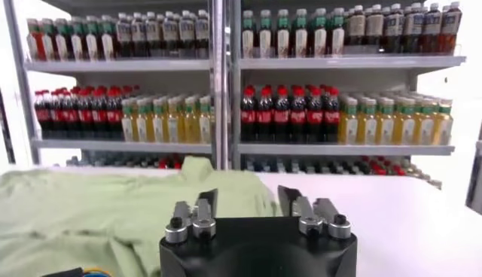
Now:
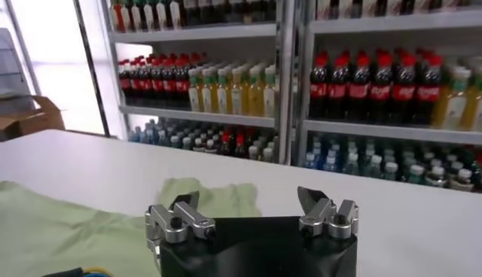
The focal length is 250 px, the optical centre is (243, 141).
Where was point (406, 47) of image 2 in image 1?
[313, 84]
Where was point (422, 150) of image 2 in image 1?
[334, 164]
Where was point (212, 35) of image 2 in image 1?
[146, 67]
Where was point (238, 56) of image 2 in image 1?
[171, 89]
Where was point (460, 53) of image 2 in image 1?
[349, 90]
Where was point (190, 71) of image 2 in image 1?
[123, 102]
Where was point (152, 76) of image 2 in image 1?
[79, 106]
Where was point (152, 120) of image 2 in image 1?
[74, 157]
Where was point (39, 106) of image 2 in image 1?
out of view
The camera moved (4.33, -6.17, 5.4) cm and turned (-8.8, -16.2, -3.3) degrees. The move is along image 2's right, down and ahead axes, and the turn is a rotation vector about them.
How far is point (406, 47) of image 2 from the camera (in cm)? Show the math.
In image 1: (313, 84)
Lens distortion: small
Corrected for the turn = (313, 84) rotated by (8.8, 16.2, 3.3) degrees = (410, 38)
Shift in y = 38 - 47 = -9 px, too small to triangulate
Depth by eye ≈ 106.7 cm
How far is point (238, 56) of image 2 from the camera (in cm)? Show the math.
In image 1: (171, 89)
Lens distortion: small
Corrected for the turn = (171, 89) rotated by (8.8, 16.2, 3.3) degrees = (246, 48)
Shift in x = 246 - 238 = 8 px, too small to triangulate
Depth by eye ≈ 134.3 cm
